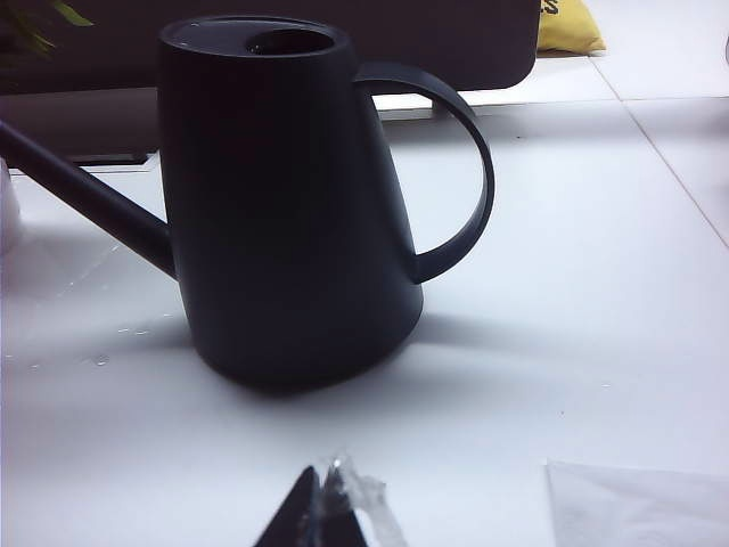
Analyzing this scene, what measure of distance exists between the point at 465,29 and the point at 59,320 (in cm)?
47.4

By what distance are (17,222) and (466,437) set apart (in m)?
0.418

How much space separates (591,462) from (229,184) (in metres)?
0.207

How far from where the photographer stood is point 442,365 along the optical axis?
0.965 ft

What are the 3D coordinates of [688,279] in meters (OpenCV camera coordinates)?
(0.205, 0.005, 0.336)

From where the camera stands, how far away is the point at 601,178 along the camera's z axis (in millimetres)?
452

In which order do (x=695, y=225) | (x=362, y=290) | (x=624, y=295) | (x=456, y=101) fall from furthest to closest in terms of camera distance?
(x=695, y=225) → (x=624, y=295) → (x=362, y=290) → (x=456, y=101)

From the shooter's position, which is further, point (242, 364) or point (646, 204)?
point (646, 204)

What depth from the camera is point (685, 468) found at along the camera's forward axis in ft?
0.763

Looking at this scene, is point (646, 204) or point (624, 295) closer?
point (624, 295)

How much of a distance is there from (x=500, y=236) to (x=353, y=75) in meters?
0.206

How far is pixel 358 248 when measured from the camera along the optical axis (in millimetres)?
255

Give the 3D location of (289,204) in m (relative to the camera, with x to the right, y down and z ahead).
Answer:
(-0.037, -0.030, 0.234)

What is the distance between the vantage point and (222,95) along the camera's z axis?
21.1 cm

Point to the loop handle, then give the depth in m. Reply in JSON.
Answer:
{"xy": [460, 172], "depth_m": 0.487}

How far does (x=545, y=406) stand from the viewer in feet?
0.872

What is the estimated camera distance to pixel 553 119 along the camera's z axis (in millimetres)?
569

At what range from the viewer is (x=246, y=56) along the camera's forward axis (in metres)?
0.204
